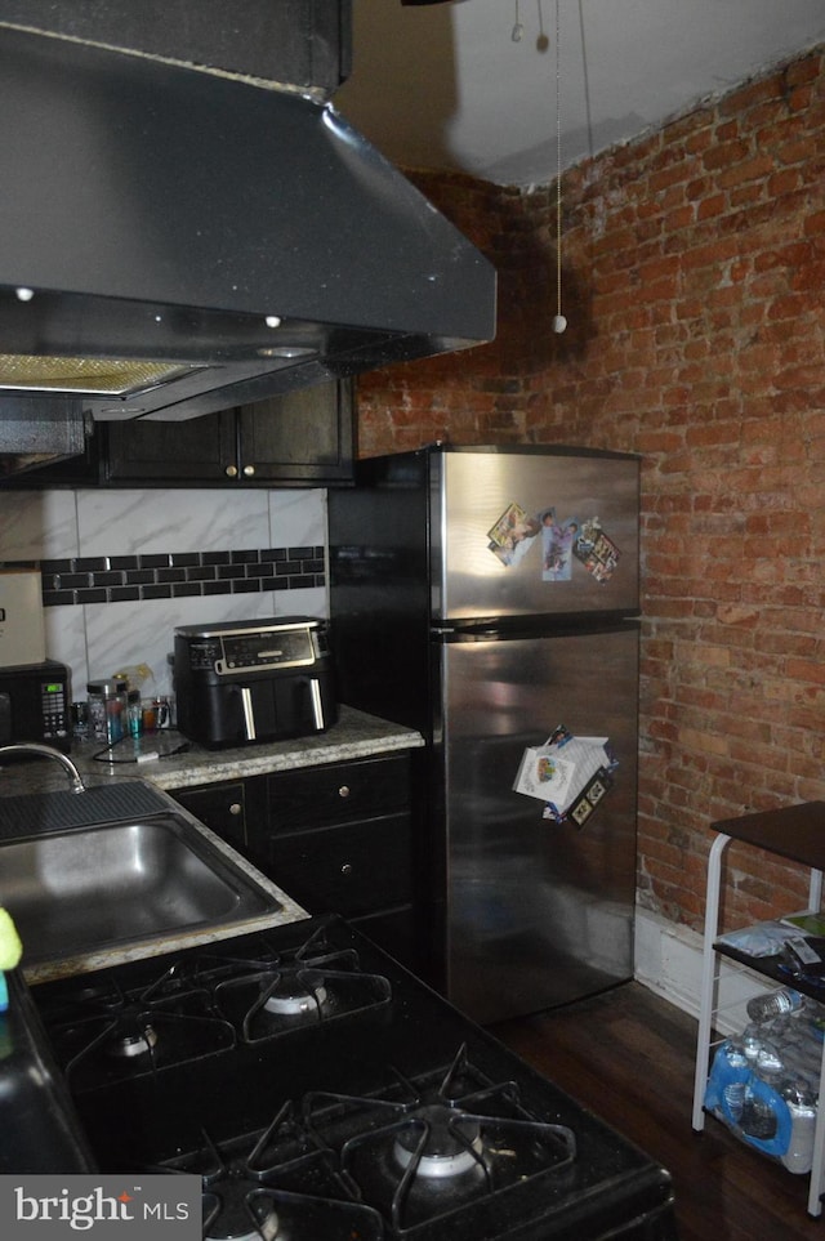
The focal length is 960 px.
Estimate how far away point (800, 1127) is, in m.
2.180
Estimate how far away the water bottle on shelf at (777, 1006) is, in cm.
235.9
